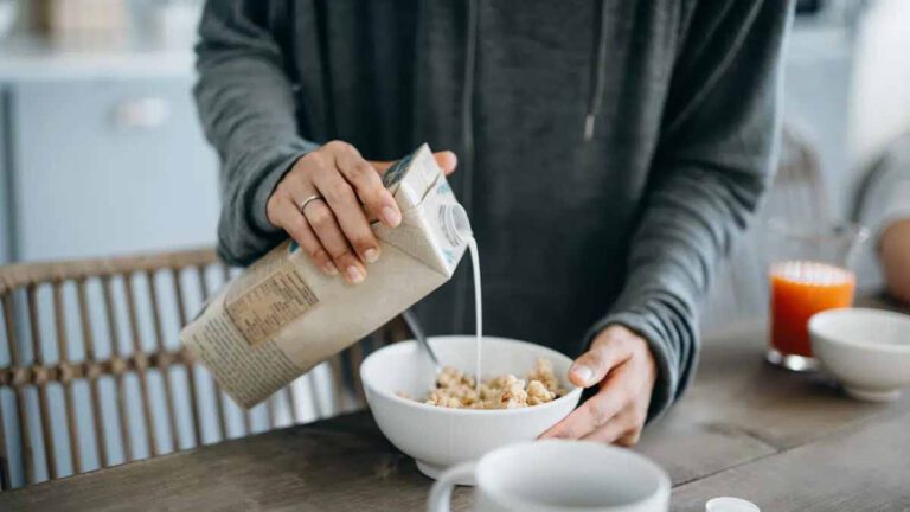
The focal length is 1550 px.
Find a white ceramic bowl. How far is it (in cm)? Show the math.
Pixel: (457, 426)
Edge pixels: (367, 402), (581, 395)
Span in pixels = √((581 − 367)² + (402 − 395)²) = 214 px
Physical span ≈ 14.2 cm
Distance = focal length × physical span ÷ span in pixels = 1550 × 14.2 ÷ 214 = 102.9 cm
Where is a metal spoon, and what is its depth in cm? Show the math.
Pixel: (421, 337)
Edge pixels: (405, 309), (441, 372)
Span in pixels = √((441 − 405)² + (372 − 309)²) = 73 px
Physical span ≈ 5.2 cm
Distance = focal length × physical span ÷ span in pixels = 1550 × 5.2 ÷ 73 = 110.4 cm
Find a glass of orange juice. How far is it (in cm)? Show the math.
Pixel: (807, 283)
Edge pixels: (782, 366), (825, 225)
Span in pixels = √((825 − 782)² + (366 − 225)²) = 147 px
Physical span ≈ 12.7 cm
Distance = focal length × physical span ÷ span in pixels = 1550 × 12.7 ÷ 147 = 133.9 cm
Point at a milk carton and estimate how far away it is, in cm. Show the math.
Pixel: (327, 306)
Edge pixels: (211, 370), (460, 206)
Span in pixels = √((460 − 211)² + (370 − 206)²) = 298 px
Physical span ≈ 20.2 cm
Distance = focal length × physical span ÷ span in pixels = 1550 × 20.2 ÷ 298 = 105.1 cm
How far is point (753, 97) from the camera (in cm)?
130.4
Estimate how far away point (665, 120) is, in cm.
137.1
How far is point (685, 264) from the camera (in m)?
1.234
